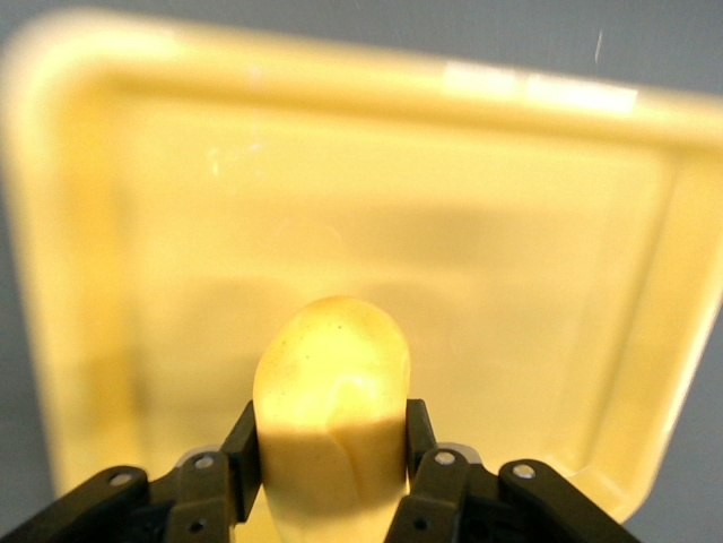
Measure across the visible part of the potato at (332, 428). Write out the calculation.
Real size ≈ 6.8 cm
Endpoints: (332, 298), (332, 520)
Size in pixels = 520 - 298 = 222 px
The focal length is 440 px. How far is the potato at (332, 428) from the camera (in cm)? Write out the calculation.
Depth = focal length · real size / size in pixels = 440 · 6.8 / 222 = 13.5 cm
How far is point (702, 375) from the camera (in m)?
0.293
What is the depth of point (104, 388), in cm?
19.1
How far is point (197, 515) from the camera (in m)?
0.088
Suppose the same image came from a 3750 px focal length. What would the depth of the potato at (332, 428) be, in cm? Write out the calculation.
Depth = focal length · real size / size in pixels = 3750 · 6.8 / 222 = 114.9 cm
